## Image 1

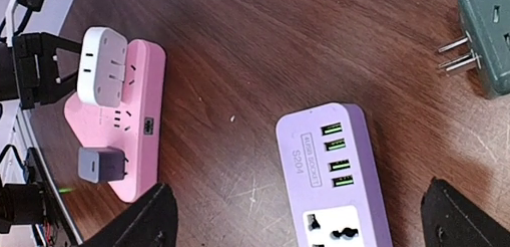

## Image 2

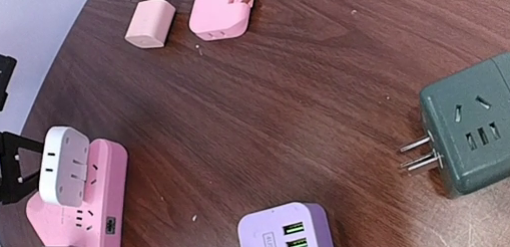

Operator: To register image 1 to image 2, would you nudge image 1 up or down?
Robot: Down
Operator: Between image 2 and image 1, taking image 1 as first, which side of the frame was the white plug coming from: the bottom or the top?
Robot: The top
